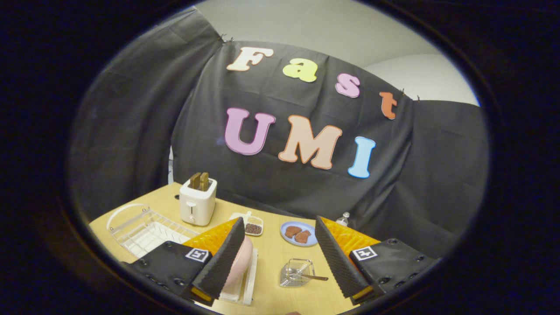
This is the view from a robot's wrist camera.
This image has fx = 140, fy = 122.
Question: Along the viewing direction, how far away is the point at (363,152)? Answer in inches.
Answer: 34.5 in from the camera.

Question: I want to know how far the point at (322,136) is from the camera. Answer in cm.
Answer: 86.3 cm from the camera.

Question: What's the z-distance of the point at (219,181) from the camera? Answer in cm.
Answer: It's roughly 88.4 cm from the lens.

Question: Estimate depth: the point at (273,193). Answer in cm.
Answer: 90.4 cm, roughly.

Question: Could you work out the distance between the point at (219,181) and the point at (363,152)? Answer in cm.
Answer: Roughly 100.5 cm.

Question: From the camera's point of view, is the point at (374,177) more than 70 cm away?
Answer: yes

